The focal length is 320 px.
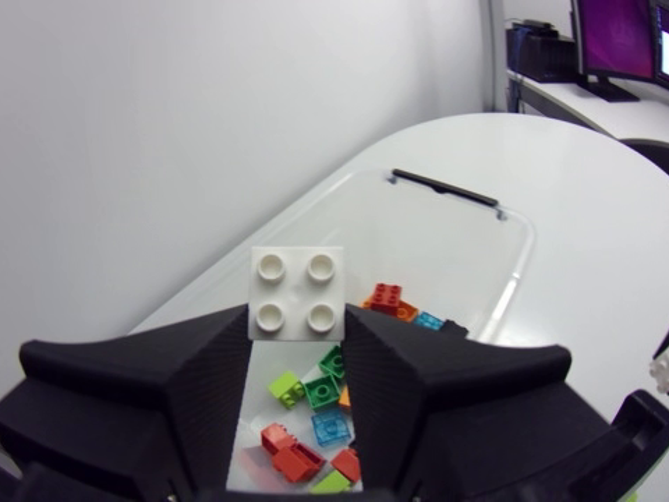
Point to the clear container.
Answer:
(475, 285)

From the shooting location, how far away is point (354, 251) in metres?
0.336

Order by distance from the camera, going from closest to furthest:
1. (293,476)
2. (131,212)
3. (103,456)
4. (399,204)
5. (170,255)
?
(103,456), (293,476), (399,204), (131,212), (170,255)

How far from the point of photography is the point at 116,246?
37.4 cm

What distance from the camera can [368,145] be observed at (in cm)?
75.2

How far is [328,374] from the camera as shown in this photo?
322 millimetres

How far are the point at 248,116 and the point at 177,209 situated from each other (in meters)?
0.191

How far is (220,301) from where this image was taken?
233 mm

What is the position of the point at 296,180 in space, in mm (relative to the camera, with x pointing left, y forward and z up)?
(74, 605, 138)

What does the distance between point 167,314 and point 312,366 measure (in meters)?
0.257

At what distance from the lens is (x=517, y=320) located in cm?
34.2

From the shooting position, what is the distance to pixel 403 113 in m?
0.817

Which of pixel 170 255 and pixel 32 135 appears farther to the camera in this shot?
pixel 170 255

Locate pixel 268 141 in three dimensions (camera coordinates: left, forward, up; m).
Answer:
(0.113, 0.519, 0.191)

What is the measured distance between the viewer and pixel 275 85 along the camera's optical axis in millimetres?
482

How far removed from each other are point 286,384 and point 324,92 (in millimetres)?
528

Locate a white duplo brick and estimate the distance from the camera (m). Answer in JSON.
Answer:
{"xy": [296, 294], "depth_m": 0.100}

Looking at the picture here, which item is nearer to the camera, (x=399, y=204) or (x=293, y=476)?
(x=293, y=476)

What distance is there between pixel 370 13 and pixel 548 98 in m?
0.807
